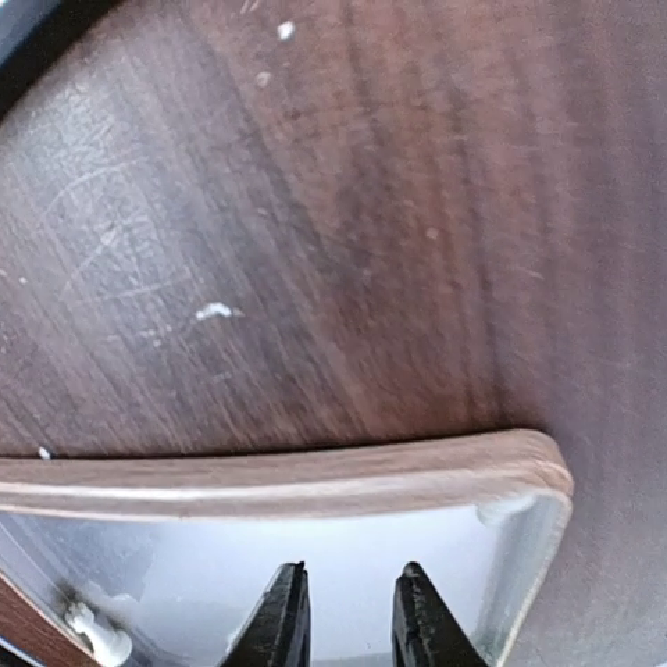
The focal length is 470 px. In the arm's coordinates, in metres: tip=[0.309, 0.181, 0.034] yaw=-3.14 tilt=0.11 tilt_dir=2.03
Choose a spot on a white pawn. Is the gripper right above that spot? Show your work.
White pawn: at (111, 645)
Where the gripper would land: (345, 507)
Error right in the picture ≈ -0.096 m
Error up in the picture ≈ -0.085 m
Picture right, in the arm's axes = (cos(yaw), sin(yaw)) = (cos(-3.14), sin(-3.14)) = (-1.000, -0.002)
Picture up, in the arm's axes = (-sin(yaw), cos(yaw)) = (0.002, -1.000)
Move = error right × picture right + error up × picture up = -0.096 × (-1.000, -0.002) + (-0.085) × (0.002, -1.000) = (0.096, 0.085) m
Goal = tip + move = (0.309, 0.181) + (0.096, 0.085) = (0.405, 0.266) m
Length of the move = √(0.096² + 0.085²) = 0.128 m
Lined up (within 0.02 m)? 0.128 ≥ 0.02, so no
